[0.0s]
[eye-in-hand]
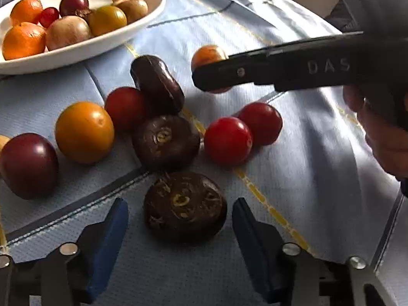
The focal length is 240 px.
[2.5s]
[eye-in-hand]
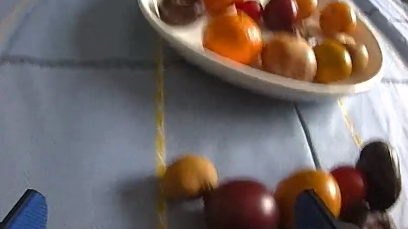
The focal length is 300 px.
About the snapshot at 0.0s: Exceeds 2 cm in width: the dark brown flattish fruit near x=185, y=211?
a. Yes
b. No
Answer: a.
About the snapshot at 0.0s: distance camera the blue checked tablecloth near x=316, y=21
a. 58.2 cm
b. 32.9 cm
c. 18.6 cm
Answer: b.
